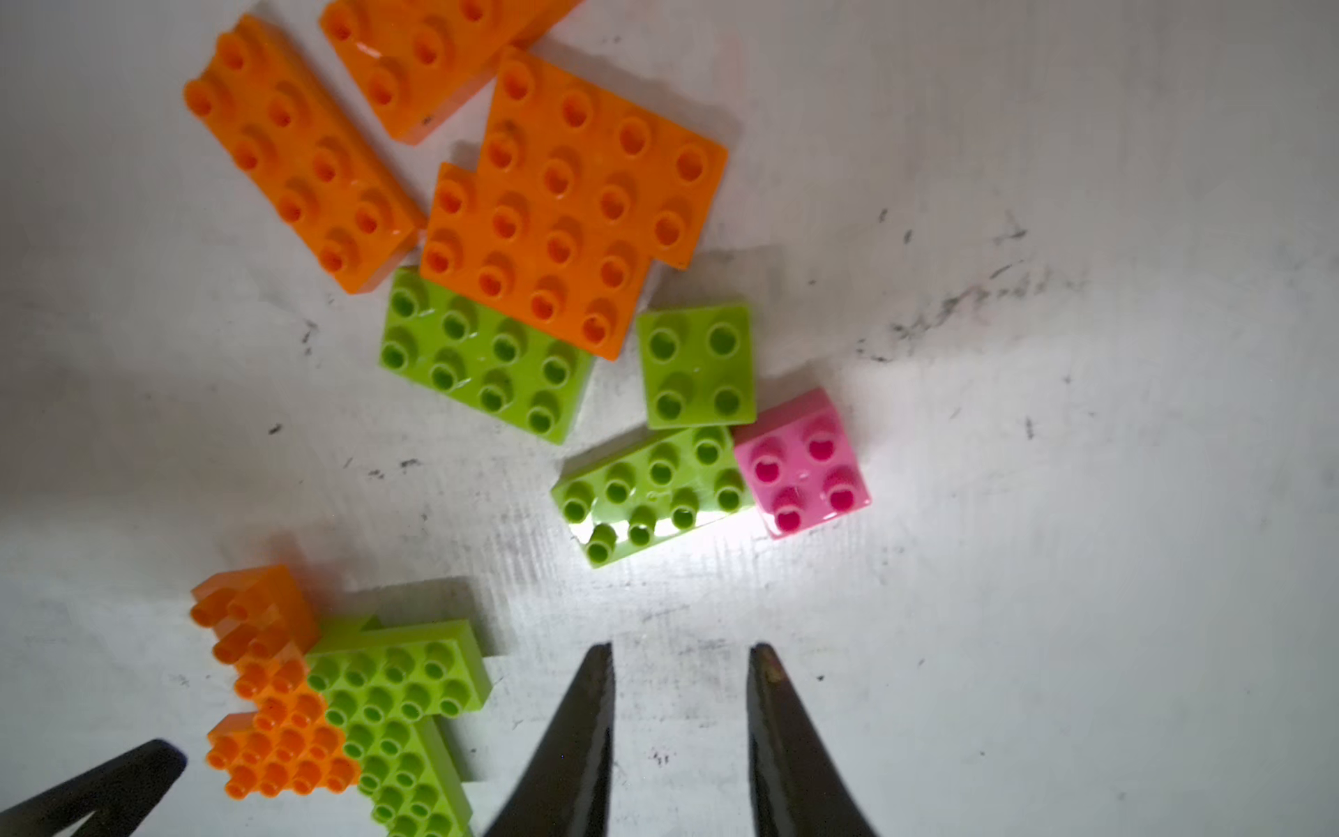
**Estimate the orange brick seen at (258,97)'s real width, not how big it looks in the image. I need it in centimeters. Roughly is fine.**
I'd estimate 3 centimeters.

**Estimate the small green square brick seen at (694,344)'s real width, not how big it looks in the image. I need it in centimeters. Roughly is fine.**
I'd estimate 3 centimeters.

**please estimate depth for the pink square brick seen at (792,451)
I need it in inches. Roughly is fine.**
I'd estimate 5 inches.

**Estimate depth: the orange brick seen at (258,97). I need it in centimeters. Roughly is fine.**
Close to 13 centimeters.

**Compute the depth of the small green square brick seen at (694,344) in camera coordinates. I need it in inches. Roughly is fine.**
It's about 5 inches away.

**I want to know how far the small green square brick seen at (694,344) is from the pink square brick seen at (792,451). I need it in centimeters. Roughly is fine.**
It comes to 4 centimeters.

